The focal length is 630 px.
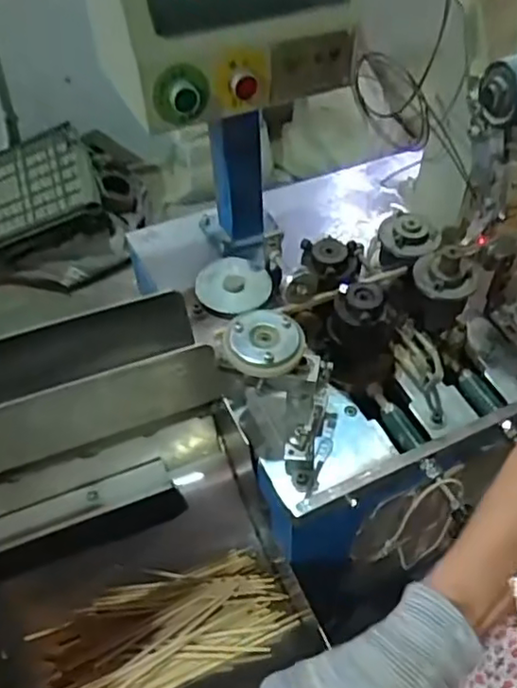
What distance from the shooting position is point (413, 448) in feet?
2.17

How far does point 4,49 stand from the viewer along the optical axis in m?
1.79

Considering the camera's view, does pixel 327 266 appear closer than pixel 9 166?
Yes

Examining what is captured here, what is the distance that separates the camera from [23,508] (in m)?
0.69

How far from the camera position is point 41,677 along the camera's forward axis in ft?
2.51

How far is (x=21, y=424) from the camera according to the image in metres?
0.66

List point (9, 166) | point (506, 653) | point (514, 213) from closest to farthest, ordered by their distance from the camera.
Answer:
point (506, 653), point (514, 213), point (9, 166)

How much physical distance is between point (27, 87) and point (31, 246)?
422 millimetres

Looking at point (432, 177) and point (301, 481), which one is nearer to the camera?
point (301, 481)

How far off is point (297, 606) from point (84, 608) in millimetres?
279

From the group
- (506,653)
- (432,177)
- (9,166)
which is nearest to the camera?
(506,653)

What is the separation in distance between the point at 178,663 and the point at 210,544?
0.16m

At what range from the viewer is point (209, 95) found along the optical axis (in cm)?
71.4

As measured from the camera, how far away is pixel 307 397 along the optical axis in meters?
0.70

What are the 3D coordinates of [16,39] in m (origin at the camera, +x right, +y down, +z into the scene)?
(-0.563, -0.699, 1.770)

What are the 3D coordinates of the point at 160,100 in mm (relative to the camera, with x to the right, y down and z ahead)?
(-91, -229, 698)

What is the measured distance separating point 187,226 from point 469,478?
20.91 inches

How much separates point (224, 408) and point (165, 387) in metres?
0.07

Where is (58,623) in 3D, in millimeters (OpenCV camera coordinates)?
(-259, 370, 797)

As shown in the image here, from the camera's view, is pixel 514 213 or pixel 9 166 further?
pixel 9 166

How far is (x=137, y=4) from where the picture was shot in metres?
0.65

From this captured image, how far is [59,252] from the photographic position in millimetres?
1773

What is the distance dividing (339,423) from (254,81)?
36.4 cm
